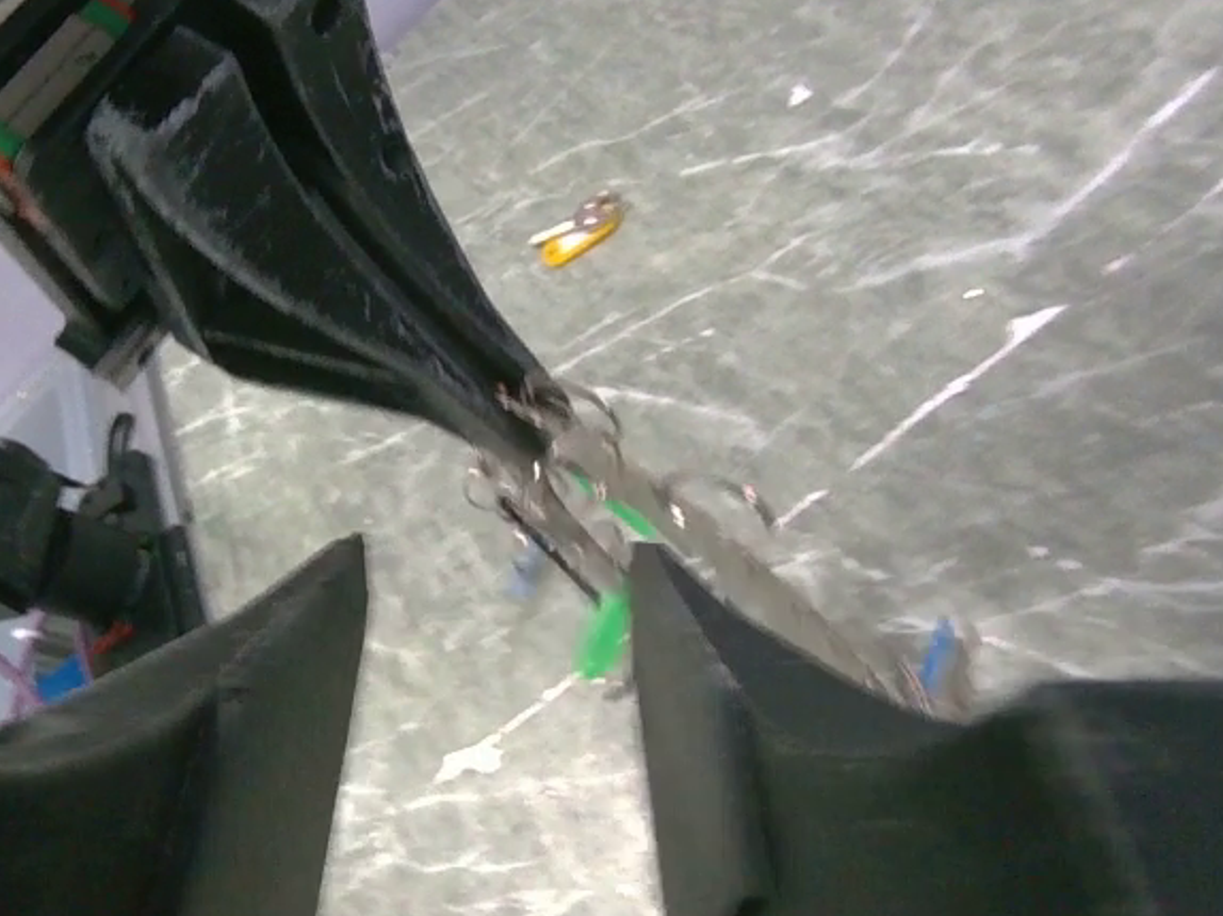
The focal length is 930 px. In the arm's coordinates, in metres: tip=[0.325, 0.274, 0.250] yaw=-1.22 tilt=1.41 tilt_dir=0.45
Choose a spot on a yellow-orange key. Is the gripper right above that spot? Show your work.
Yellow-orange key: at (567, 241)
Going straight down, the gripper lands at: (870, 779)
Offset right in the image ≈ -0.113 m
Offset up in the image ≈ 0.291 m
Image right, in the arm's axes = (cos(yaw), sin(yaw)) = (cos(-1.22), sin(-1.22)) = (0.344, -0.939)
Image up, in the arm's axes = (-sin(yaw), cos(yaw)) = (0.939, 0.344)
Move = offset right × image right + offset up × image up = -0.113 × (0.344, -0.939) + 0.291 × (0.939, 0.344) = (0.234, 0.206) m
Goal = tip + move = (0.325, 0.274) + (0.234, 0.206) = (0.559, 0.480) m
Length of the move = √(0.234² + 0.206²) = 0.312 m
Lined up (within 0.02 m)? 0.312 ≥ 0.02, so no
